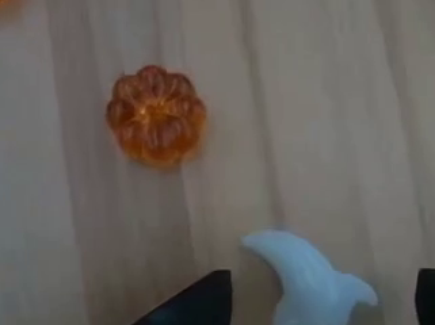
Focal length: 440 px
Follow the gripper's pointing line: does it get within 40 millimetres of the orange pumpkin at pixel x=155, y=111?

no

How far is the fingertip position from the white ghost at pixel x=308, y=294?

5 millimetres

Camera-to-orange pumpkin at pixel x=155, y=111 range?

105 millimetres

